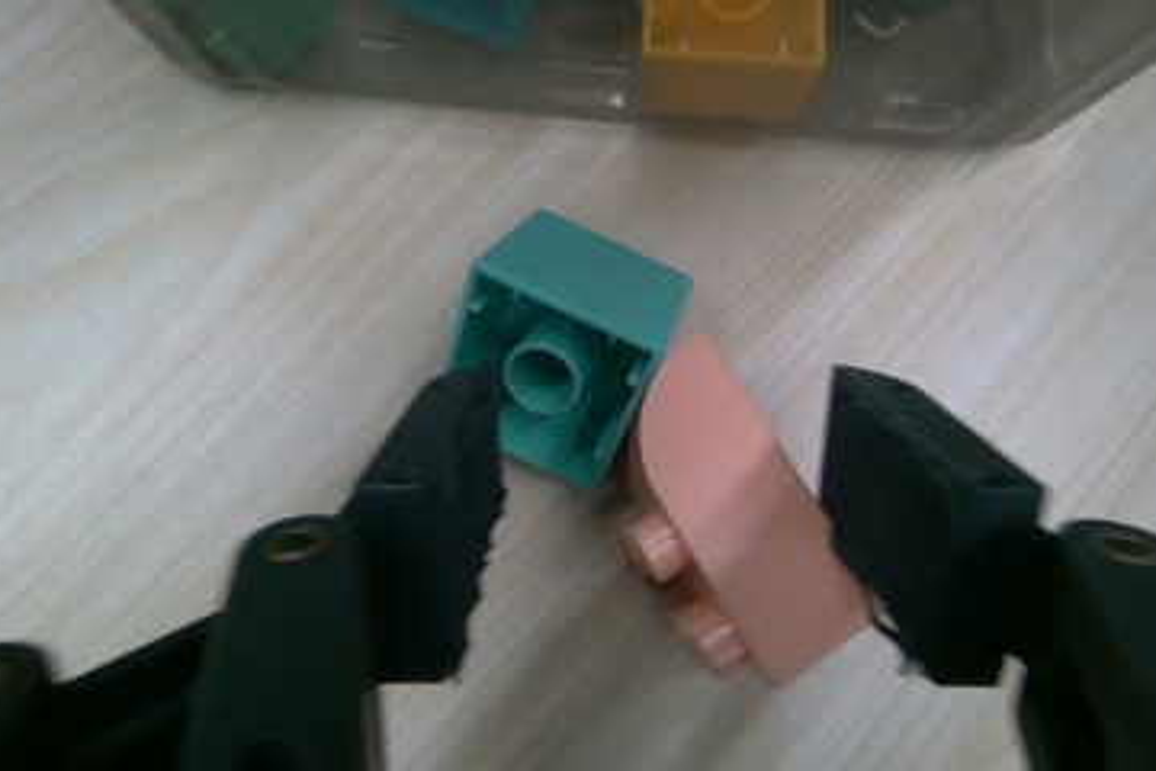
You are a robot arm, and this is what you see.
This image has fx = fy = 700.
Prompt: To pick up the pink rounded brick near [743, 531], how wide is it across?
Response: 0.024 m

Prompt: Can you tell how far the teal brick near [573, 364] is from the camera?
Response: 0.103 m

Prompt: The pink rounded brick near [743, 531] length?
Response: 0.041 m

